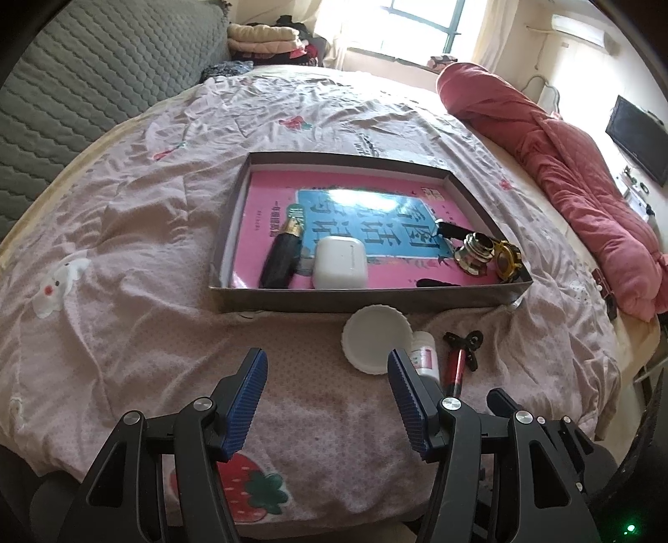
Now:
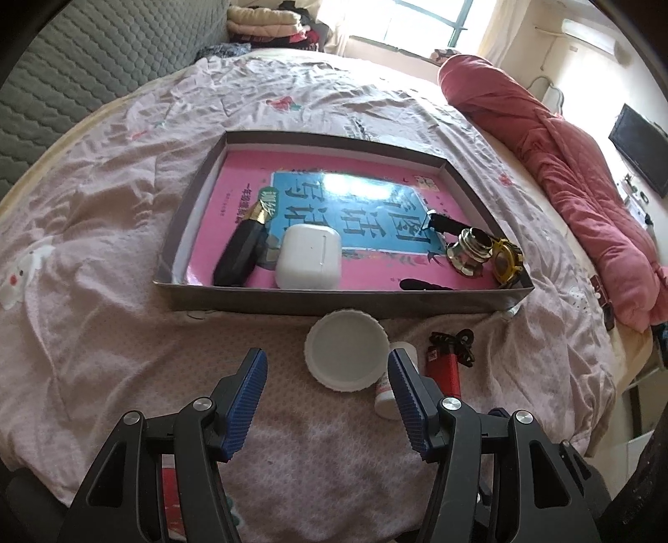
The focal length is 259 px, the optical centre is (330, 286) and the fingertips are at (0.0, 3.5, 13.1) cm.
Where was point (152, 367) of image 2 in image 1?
[207, 362]
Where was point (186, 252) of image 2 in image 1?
[229, 263]
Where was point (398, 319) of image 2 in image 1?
[417, 313]
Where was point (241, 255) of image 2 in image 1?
[283, 264]
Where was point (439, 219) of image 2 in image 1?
[446, 227]
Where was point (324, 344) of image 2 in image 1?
[358, 335]
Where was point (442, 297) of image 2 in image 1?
[453, 293]
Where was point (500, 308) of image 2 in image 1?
[504, 302]
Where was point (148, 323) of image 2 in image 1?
[202, 324]
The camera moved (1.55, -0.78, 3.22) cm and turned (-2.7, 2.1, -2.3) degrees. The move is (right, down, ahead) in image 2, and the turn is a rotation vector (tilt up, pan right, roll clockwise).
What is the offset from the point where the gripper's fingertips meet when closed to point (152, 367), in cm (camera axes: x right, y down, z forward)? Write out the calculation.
Match in image 1: (207, 362)
Lens distortion: too large to triangulate
Estimated depth ~ 12.1 cm
Right of the camera ~ -10.5 cm
Down from the camera ~ 4.8 cm
From the fingertips = (right, down, depth) - fingertips = (-10.5, 4.8, 12.1) - (0.0, 3.5, 13.1) = (-10.5, 1.3, -1.0) cm
Between the fingers? no
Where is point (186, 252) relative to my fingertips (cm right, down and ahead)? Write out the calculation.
Match in image 1: (229, 263)
Lens distortion: too large to triangulate
Estimated depth ~ 17.1 cm
Right of the camera ~ -10.8 cm
Down from the camera ~ -2.5 cm
From the fingertips = (right, down, depth) - fingertips = (-10.8, -2.5, 17.1) - (0.0, 3.5, 13.1) = (-10.8, -6.0, 4.0) cm
Between the fingers? no
